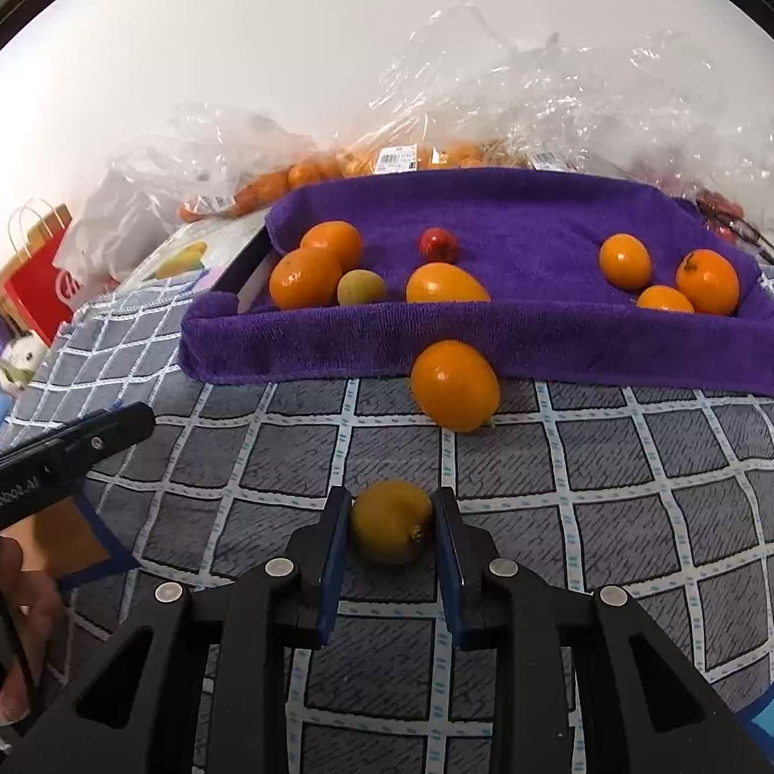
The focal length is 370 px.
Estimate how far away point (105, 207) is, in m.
0.367
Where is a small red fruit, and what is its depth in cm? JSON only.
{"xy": [439, 243], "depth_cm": 20.0}
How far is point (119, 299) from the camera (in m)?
0.289
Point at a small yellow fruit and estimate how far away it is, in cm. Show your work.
Location: (392, 523)
Edge pixels: (351, 508), (424, 533)
Apparent size = √((424 - 351)² + (533 - 508)²) = 77 px
True size ≈ 2.3 cm
Distance = focal length × true size / apparent size = 370 × 2.3 / 77 = 11.1 cm
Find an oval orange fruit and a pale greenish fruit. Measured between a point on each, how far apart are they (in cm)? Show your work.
Oval orange fruit: at (446, 285), depth ≈ 15.6 cm
Pale greenish fruit: at (362, 288), depth ≈ 18.2 cm
Gap across the image ≈ 4.0 cm
Depth gap = 18.2 - 15.6 = 2.6 cm
Straight-line distance = √(gap across the image² + depth gap²) = √(4.0² + 2.6²) = 4.8 cm
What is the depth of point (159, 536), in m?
0.125
